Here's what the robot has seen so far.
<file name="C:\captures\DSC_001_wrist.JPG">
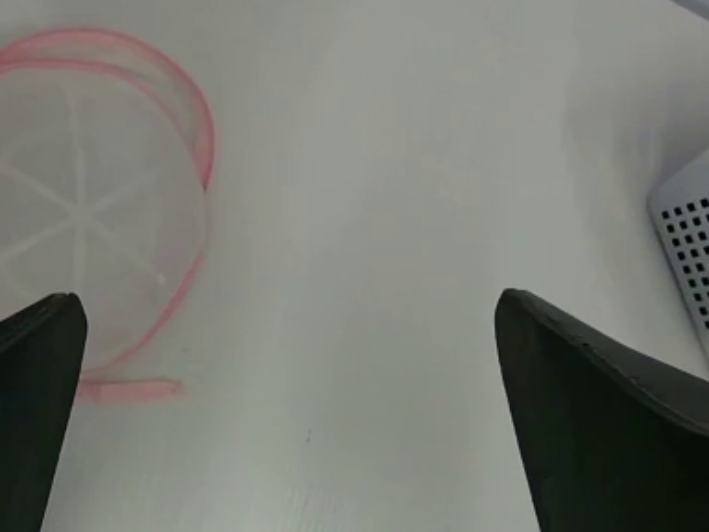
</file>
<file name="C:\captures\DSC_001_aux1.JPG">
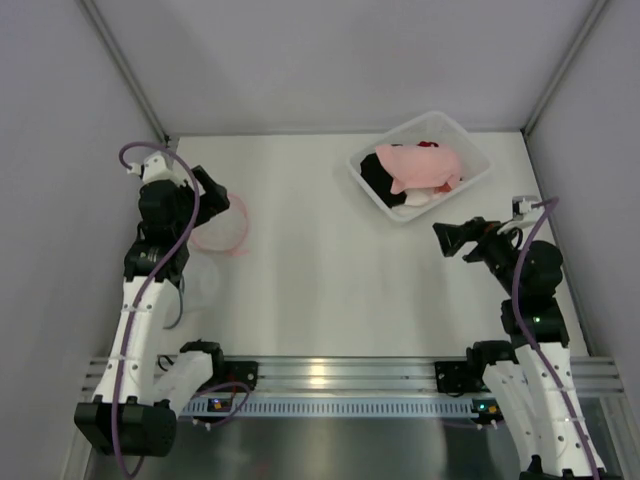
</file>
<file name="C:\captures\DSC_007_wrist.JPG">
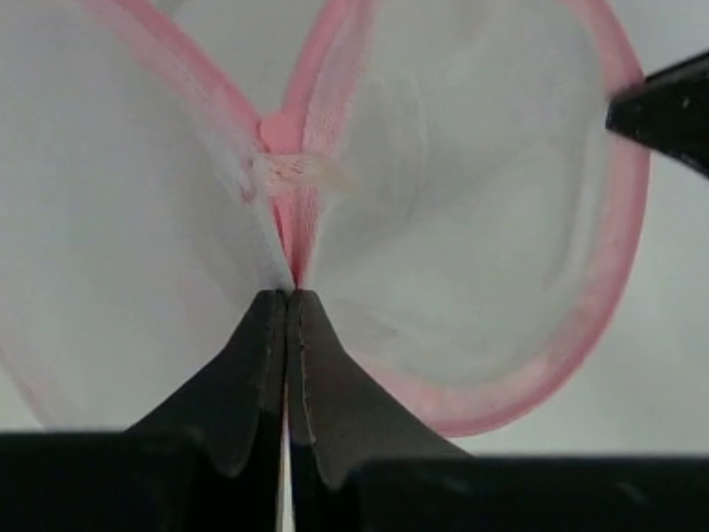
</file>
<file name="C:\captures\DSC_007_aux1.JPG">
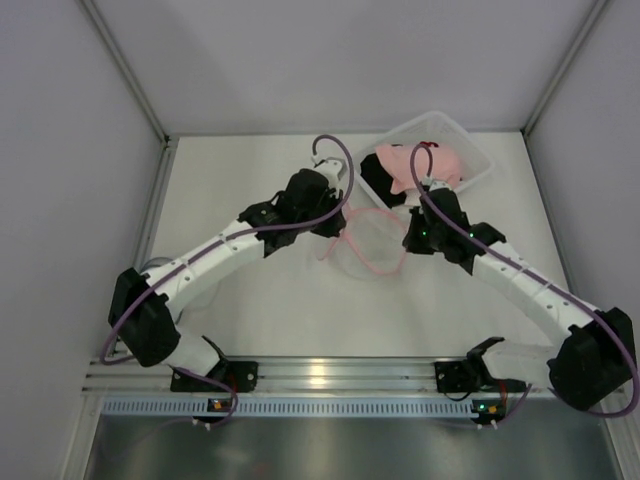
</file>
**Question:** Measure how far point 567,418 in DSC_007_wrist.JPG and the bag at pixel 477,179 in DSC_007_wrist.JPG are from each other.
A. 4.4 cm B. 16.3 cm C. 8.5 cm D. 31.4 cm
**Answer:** B

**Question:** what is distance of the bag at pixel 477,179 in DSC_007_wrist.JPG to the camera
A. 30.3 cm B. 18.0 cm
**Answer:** A

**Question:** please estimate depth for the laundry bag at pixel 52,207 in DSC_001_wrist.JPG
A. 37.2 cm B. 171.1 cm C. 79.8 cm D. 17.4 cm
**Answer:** A

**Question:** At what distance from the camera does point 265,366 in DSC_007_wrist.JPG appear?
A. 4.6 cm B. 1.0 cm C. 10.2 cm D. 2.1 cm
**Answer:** C

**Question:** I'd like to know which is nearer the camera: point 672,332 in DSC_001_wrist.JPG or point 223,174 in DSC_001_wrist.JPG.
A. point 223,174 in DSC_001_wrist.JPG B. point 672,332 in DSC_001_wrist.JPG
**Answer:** A

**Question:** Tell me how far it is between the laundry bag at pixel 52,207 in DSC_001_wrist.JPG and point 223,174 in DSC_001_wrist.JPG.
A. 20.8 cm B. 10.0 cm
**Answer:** B

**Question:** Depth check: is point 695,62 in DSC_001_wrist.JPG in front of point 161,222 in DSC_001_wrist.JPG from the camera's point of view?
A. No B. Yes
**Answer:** A

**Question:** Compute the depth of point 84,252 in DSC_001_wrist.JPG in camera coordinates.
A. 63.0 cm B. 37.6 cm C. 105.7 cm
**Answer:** B

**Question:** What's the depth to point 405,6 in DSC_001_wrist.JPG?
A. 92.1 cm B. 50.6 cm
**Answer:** B

